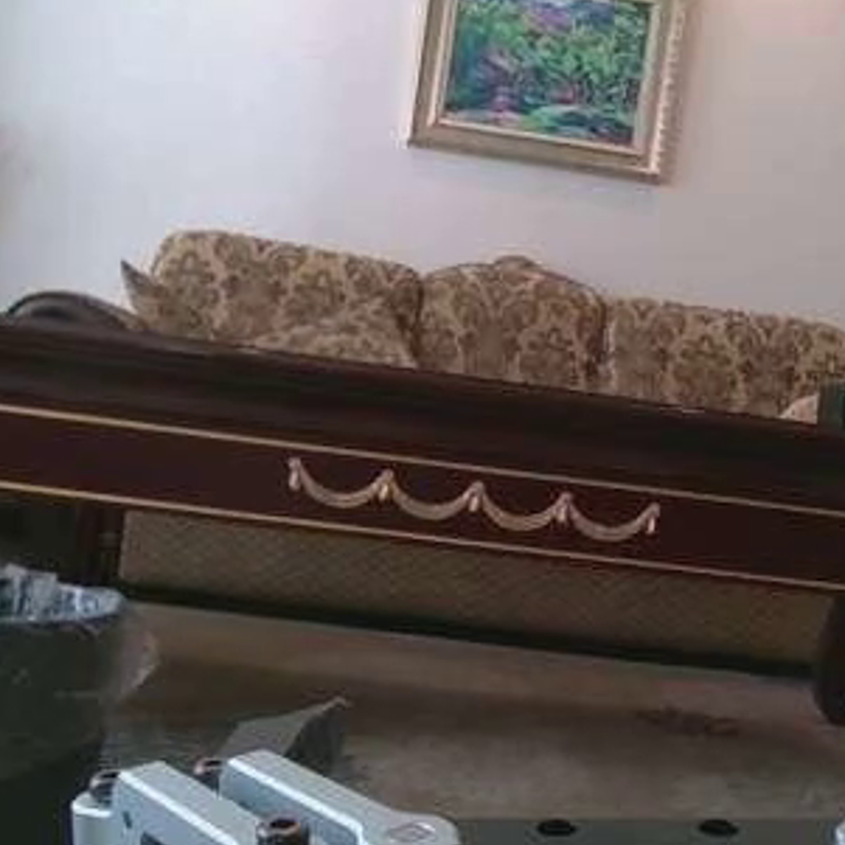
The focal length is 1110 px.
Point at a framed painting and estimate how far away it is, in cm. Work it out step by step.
Position in the image: (554, 54)
Opposite edges: (426, 40), (678, 78)
Size in pixels = sqrt((678 - 426)**2 + (78 - 40)**2) = 255 px
Physical size ~ 79.2 cm
Depth = focal length * physical size / size in pixels = 1110 * 79.2 / 255 = 344.8 cm
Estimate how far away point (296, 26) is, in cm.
336.2
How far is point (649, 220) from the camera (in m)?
3.463
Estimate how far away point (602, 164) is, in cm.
343.6
